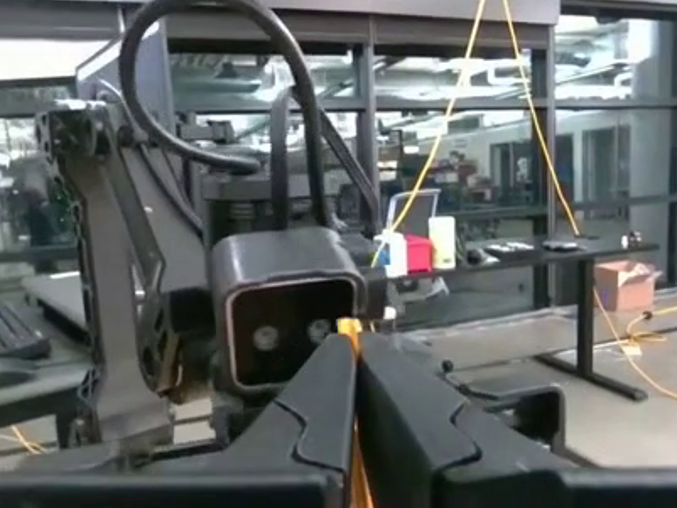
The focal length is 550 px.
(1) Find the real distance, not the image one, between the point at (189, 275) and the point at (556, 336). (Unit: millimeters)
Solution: Estimated: 3889 mm.
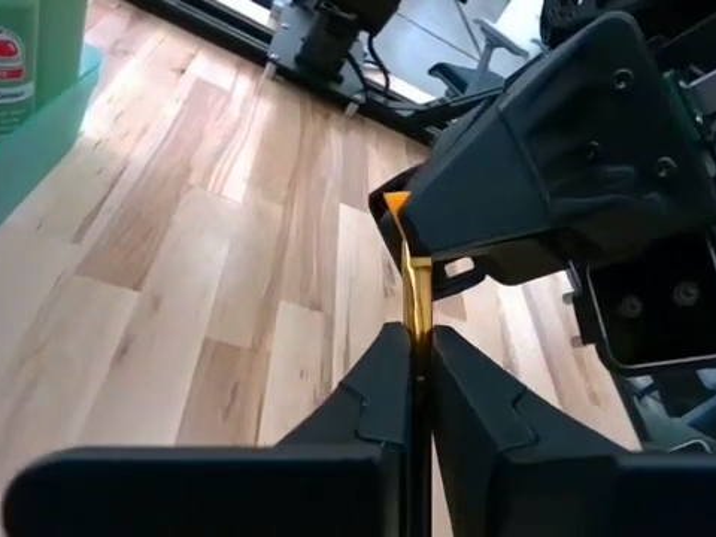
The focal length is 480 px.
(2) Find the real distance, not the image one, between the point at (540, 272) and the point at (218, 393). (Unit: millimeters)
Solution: Estimated: 204 mm.
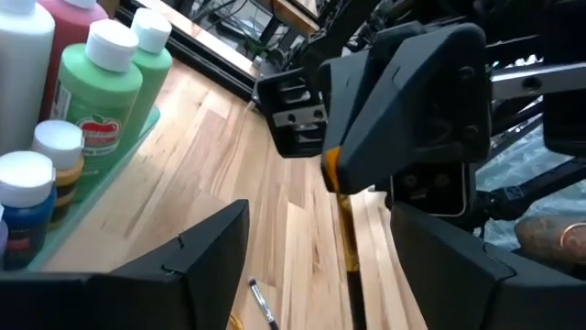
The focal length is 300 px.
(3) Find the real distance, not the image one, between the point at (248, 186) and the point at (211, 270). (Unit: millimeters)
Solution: Estimated: 358 mm.
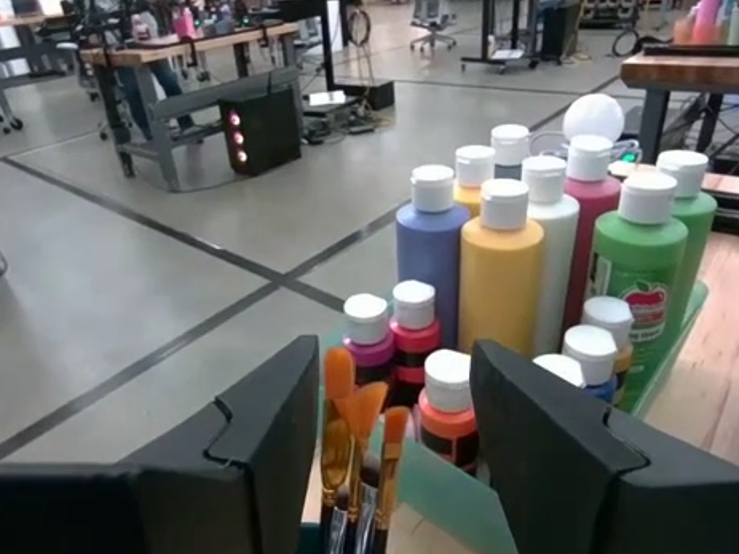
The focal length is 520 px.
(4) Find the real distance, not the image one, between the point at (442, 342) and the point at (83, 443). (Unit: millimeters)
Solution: Estimated: 1535 mm.
